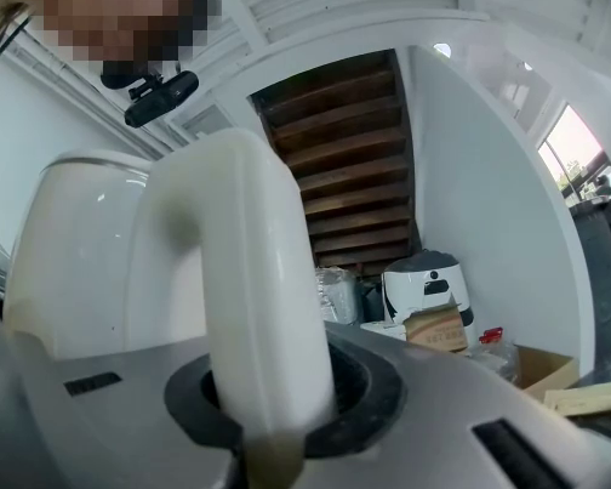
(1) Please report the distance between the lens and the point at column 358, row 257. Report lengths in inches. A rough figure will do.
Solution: Maybe 94 inches.
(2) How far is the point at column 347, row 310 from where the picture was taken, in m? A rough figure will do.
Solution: I'd say 1.30 metres.
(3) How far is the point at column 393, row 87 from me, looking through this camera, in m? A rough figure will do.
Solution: It's about 1.19 metres away.
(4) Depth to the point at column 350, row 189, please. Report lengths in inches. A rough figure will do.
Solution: It's about 75 inches away.
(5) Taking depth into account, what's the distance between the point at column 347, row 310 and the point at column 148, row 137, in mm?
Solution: approx 2553 millimetres
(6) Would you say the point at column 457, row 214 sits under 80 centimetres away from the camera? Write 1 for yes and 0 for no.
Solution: 0
